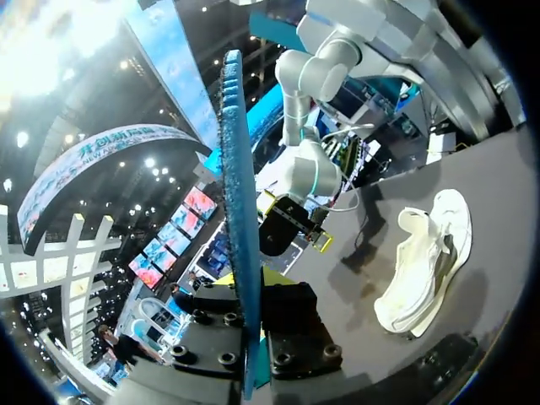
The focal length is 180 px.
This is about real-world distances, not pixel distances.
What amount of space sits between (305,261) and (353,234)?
35.3cm

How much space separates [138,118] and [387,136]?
5.966 meters

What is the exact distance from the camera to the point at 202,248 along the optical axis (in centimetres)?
611.1

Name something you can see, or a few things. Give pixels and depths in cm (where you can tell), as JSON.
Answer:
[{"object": "insole", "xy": [238, 202], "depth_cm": 5.7}, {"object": "sneaker", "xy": [425, 261]}]

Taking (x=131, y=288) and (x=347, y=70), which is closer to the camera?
(x=347, y=70)

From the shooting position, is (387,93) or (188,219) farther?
(188,219)

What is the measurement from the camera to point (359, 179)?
2706mm

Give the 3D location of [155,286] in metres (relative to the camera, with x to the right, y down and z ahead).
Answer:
(-4.238, 3.294, 5.457)

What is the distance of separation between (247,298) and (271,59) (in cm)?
742.7

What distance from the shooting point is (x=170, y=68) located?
311.0cm

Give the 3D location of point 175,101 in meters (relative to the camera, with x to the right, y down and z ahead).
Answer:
(-2.494, -2.830, 4.014)

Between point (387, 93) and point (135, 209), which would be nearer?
point (387, 93)

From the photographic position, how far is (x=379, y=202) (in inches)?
22.22

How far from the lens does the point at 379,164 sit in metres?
2.316

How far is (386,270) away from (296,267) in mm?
639

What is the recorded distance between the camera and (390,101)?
1582 millimetres

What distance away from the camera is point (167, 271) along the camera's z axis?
18.775ft

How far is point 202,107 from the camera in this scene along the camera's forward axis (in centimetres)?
475.8
